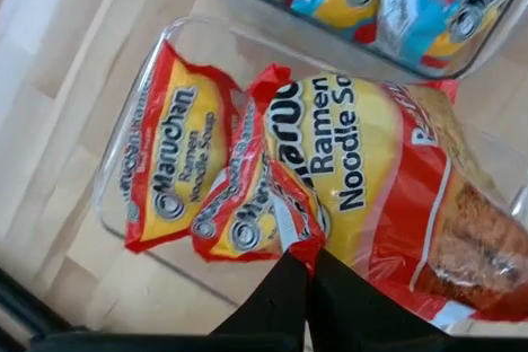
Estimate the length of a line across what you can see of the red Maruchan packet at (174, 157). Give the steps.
True size ≈ 12.6 cm
Opposite edges: (151, 246), (199, 65)
Size in pixels = √((199 - 151)² + (246 - 65)²) = 187 px
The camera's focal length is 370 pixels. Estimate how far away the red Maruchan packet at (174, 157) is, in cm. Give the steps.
Distance = focal length × true size / size in pixels = 370 × 12.6 / 187 = 24.9 cm
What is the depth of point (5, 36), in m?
0.394
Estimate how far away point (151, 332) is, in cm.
35.3
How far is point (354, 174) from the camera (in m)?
0.123
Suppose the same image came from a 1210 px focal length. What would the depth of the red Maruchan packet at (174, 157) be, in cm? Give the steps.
Distance = focal length × true size / size in pixels = 1210 × 12.6 / 187 = 81.5 cm
